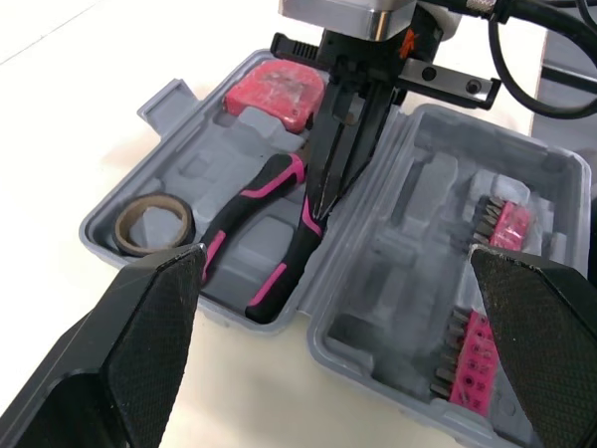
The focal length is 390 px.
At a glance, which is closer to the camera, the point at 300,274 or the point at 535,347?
the point at 535,347

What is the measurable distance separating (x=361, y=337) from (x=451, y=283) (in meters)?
0.061

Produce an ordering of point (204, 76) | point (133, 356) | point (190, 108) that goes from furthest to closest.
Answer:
point (204, 76), point (190, 108), point (133, 356)

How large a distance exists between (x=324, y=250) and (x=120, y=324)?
0.154 metres

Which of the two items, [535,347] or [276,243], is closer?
[535,347]

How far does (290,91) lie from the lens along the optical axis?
27.4cm

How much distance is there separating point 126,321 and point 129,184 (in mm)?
181

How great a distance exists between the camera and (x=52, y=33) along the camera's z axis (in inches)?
13.34

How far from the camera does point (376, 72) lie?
173 millimetres

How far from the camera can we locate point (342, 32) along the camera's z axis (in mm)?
129

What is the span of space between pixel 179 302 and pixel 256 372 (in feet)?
0.378

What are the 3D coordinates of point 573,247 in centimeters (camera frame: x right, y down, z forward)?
(15.5, 1.3, 21.6)

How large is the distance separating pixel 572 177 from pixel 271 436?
0.240 metres

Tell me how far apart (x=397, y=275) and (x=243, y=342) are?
0.292 ft

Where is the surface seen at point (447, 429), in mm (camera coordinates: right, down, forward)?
(62, 85, 159)

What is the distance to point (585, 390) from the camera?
0.061 m

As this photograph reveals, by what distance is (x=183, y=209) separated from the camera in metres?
0.221

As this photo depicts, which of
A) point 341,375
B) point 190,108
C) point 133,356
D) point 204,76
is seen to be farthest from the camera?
point 204,76

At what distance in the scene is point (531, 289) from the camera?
3.01 inches

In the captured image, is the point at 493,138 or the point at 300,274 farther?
the point at 493,138

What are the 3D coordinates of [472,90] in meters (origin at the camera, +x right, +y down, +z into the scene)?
(0.076, -0.058, 0.168)

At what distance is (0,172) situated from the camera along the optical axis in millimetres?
246

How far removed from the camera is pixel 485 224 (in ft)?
0.738
